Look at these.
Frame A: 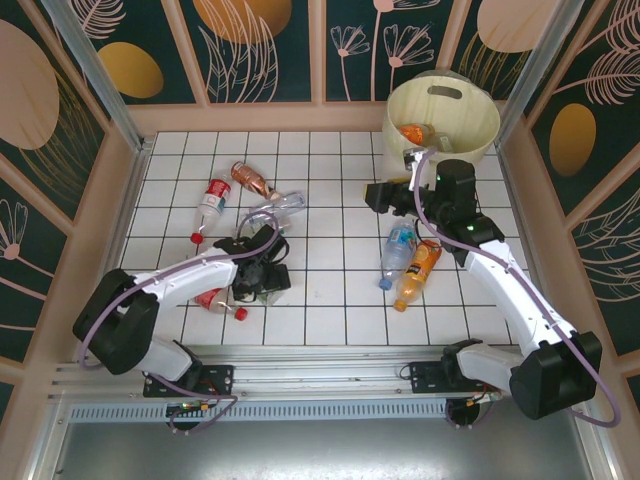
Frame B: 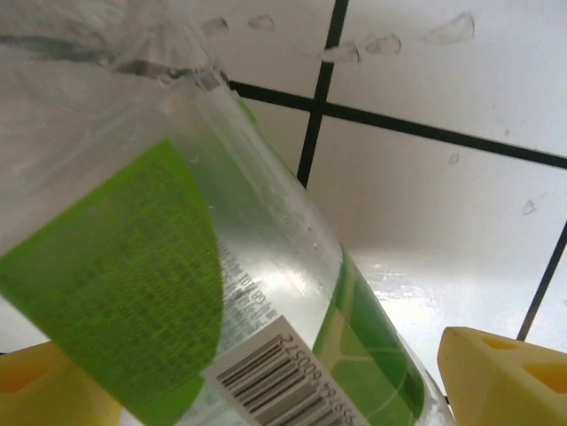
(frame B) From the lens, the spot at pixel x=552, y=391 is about sixty millimetres away.
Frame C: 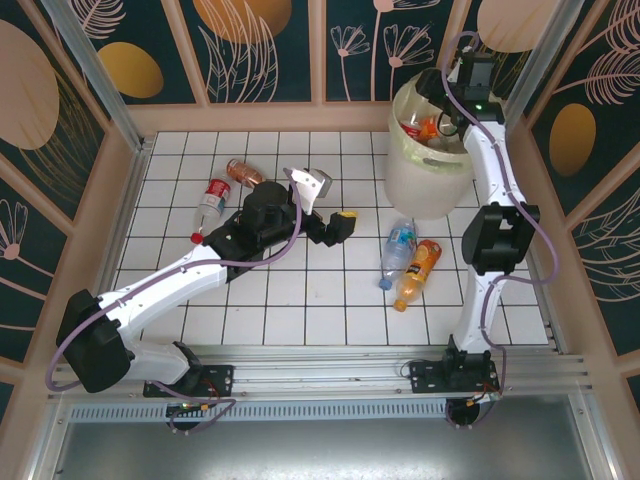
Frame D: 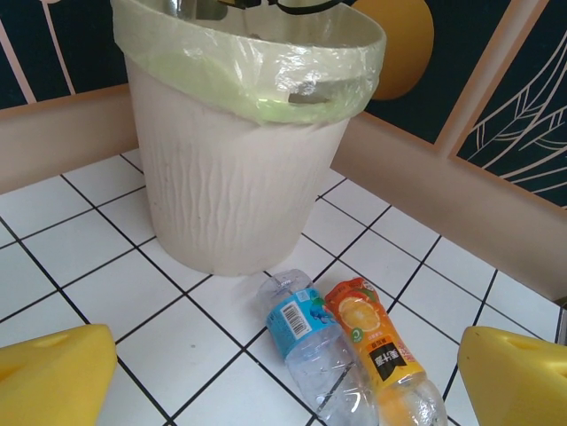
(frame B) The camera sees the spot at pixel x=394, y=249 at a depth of one hundred twenty millimetres.
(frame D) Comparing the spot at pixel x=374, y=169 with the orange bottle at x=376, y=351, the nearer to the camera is the orange bottle at x=376, y=351.
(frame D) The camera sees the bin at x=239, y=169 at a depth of three hundred twenty-one millimetres.
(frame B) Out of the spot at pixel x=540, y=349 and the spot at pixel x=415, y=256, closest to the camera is the spot at pixel x=540, y=349.
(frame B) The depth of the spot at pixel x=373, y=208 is one hundred fifteen millimetres.
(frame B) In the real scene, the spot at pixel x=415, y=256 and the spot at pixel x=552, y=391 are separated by sixty-four millimetres, point to point.
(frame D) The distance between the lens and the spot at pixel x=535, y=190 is five hundred fifty-two millimetres.
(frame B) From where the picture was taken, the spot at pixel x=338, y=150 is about one hundred nine millimetres away.
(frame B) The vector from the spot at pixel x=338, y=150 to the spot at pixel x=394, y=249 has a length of forty millimetres.
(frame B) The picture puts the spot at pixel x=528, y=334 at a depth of one hundred thirty-six millimetres.
